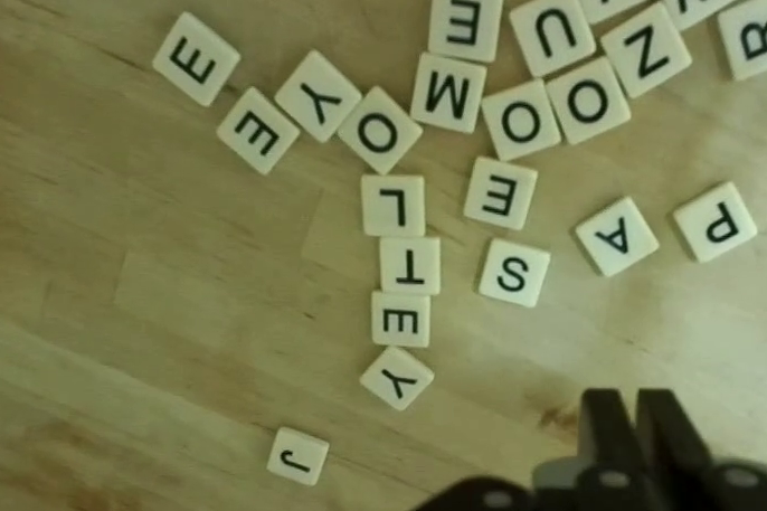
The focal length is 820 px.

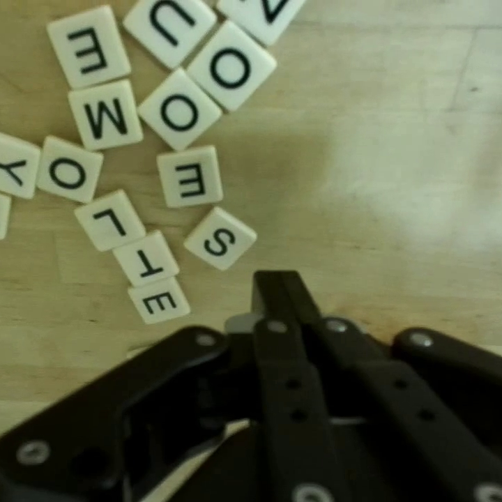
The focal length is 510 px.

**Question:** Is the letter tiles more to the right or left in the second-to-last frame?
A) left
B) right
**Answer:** B

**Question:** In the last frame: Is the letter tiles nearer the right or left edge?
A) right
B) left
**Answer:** B

